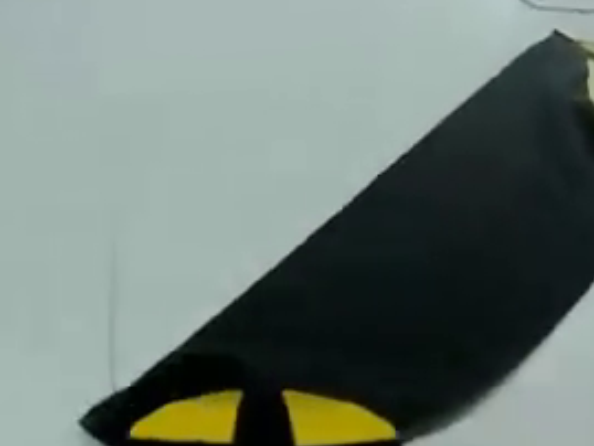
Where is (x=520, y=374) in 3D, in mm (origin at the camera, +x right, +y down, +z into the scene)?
(91, 62, 168)

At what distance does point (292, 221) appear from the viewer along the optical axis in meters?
0.23

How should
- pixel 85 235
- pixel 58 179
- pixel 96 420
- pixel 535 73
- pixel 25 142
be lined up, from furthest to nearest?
pixel 535 73, pixel 25 142, pixel 58 179, pixel 85 235, pixel 96 420

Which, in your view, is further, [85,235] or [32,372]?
[85,235]

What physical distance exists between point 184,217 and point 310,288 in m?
0.07

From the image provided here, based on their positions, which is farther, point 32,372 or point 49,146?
point 49,146

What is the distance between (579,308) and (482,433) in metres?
0.08

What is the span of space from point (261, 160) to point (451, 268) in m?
0.12

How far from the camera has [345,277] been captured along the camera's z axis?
0.661ft

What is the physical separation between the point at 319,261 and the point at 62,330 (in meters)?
0.12

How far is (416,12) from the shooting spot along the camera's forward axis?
0.42m

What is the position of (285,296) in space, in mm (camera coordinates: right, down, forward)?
(-4, 31, 194)

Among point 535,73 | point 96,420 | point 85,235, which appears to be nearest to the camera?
point 96,420

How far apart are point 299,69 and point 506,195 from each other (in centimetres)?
17.5

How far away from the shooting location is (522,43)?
14.90 inches

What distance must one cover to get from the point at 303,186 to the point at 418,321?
9.5 centimetres

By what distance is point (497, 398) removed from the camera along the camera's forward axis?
161 mm

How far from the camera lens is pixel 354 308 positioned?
191mm

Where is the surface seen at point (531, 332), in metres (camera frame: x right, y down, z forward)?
(0.101, 0.048, 0.180)

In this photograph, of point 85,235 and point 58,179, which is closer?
point 85,235

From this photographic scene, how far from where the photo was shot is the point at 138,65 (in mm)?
341

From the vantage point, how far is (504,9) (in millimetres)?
441

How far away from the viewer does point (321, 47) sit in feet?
1.17
